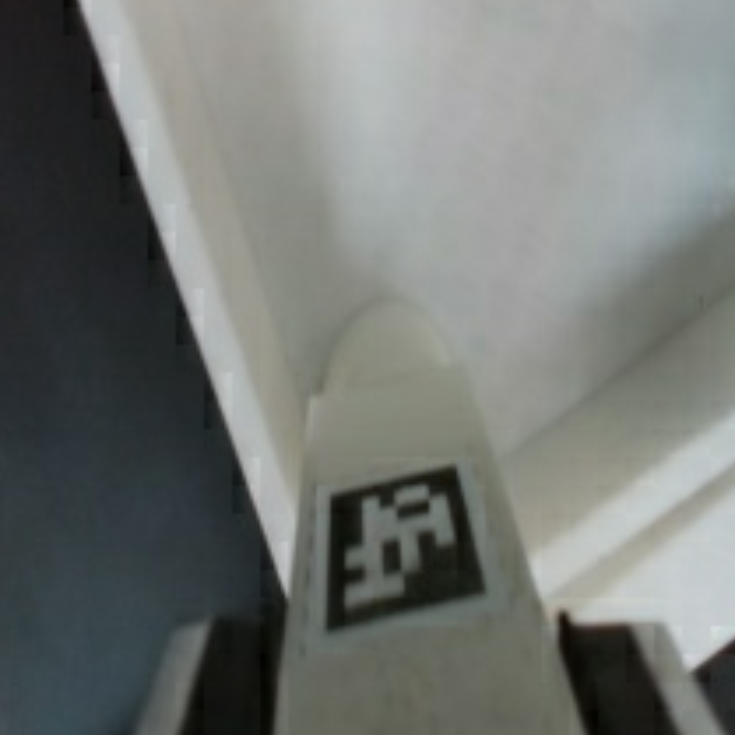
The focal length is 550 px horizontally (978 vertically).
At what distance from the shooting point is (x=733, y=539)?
11.8 centimetres

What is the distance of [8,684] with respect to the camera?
153 millimetres

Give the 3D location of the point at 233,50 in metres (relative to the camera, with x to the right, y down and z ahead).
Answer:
(-0.029, -0.039, 0.121)

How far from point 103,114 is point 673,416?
13.4cm

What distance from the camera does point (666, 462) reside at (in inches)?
4.75

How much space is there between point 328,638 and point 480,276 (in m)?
0.080

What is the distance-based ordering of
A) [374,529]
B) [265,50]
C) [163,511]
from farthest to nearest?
[163,511] → [265,50] → [374,529]

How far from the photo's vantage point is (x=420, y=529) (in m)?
0.075

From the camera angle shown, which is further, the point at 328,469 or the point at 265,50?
the point at 265,50

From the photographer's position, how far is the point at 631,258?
0.131 metres

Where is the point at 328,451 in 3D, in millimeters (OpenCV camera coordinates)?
(-6, 8, 90)

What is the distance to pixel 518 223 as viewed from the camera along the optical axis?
5.10 inches

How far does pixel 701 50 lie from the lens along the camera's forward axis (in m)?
0.122

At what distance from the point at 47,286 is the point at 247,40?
5.8cm

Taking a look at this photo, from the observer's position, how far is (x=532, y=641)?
63mm

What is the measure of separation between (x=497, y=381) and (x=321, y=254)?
4.7 cm

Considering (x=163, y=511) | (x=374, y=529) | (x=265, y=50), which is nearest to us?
(x=374, y=529)

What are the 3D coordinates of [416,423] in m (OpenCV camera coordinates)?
(0.008, 0.005, 0.091)

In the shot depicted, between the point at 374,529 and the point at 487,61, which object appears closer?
the point at 374,529

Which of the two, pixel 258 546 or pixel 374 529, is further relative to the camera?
pixel 258 546

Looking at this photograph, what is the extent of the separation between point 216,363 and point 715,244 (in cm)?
11.5

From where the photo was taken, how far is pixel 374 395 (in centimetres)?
10.1

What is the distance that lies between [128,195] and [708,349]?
0.136m
